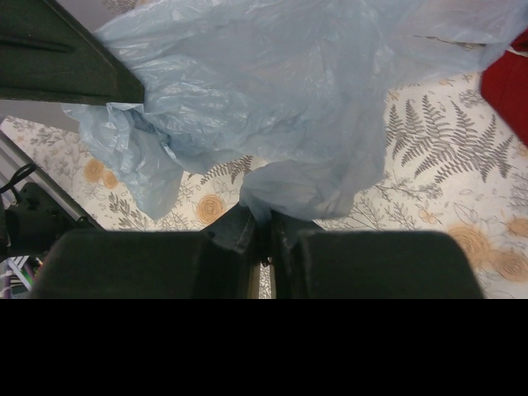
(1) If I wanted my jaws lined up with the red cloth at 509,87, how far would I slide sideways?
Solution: right 26.5 centimeters
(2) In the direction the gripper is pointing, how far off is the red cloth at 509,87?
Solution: 15.9 centimeters
